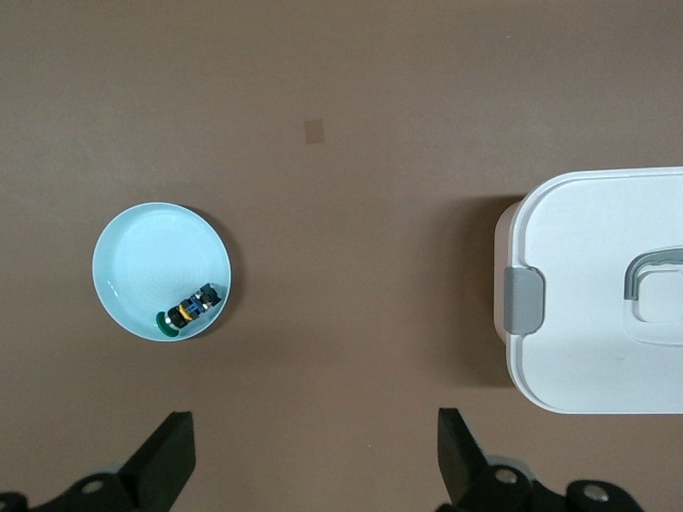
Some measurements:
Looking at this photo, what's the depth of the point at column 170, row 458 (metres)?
about 0.129 metres
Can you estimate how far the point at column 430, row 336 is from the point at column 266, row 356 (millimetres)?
about 226 millimetres
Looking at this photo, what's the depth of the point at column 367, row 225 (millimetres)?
about 541 millimetres
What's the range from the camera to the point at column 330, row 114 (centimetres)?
about 52.5 centimetres
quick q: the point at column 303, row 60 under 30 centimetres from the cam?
no
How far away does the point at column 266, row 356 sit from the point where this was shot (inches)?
about 22.4 inches
